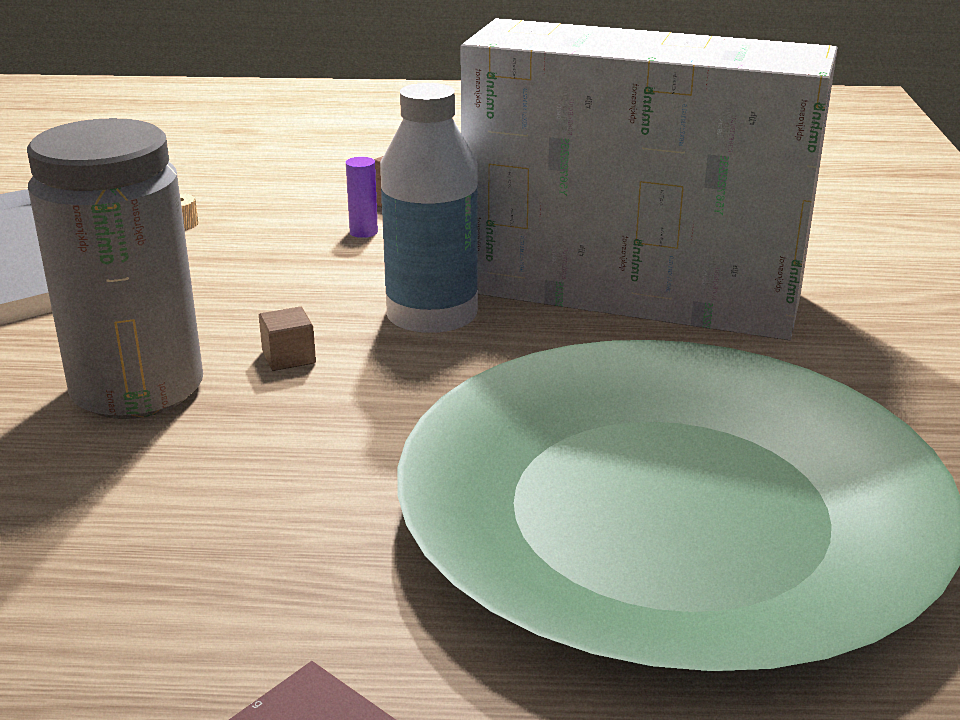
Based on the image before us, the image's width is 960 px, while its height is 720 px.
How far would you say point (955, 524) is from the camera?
1.640ft

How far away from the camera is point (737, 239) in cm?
66.6

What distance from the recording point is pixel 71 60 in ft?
11.210

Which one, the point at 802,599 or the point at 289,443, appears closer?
the point at 802,599

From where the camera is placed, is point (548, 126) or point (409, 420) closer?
point (409, 420)

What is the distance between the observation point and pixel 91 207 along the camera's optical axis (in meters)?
0.549

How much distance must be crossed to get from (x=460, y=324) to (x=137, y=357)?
19.3cm

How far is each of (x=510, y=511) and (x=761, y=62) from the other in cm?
28.0

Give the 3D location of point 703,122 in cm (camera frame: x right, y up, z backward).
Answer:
(12.0, 12.8, -64.1)

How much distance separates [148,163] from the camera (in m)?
0.558

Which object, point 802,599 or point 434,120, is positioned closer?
point 802,599

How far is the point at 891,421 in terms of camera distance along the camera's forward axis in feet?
1.870

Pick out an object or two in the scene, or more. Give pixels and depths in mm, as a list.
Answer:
- bottle (429, 215): 658 mm
- box (645, 170): 664 mm

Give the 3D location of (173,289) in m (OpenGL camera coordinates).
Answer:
(-0.152, 0.035, -0.590)

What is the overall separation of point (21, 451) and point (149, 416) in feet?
0.210

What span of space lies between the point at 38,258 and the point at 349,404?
280 mm

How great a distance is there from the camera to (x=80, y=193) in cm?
55.0

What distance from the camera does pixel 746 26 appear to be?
314.6 centimetres
